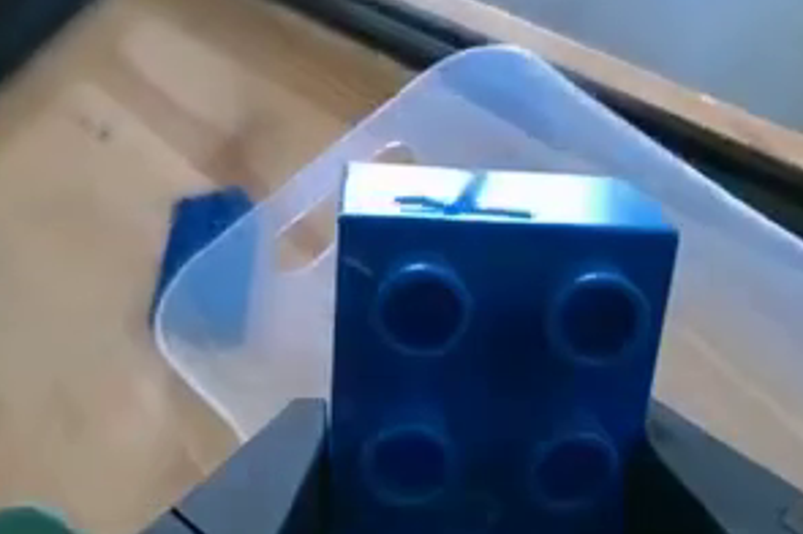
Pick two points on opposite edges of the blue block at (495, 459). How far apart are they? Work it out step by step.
True size ~ 2.8 cm
Edges: (330, 450), (618, 467)
Size in pixels = sqrt((618 - 330)**2 + (467 - 450)**2) = 289 px
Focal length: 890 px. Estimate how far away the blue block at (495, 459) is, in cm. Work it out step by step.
Depth = focal length * true size / size in pixels = 890 * 2.8 / 289 = 8.6 cm
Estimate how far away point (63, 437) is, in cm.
36.2
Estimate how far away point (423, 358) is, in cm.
8.6
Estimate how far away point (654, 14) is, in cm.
156.4
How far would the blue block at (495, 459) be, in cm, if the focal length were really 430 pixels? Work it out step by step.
Depth = focal length * true size / size in pixels = 430 * 2.8 / 289 = 4.2 cm
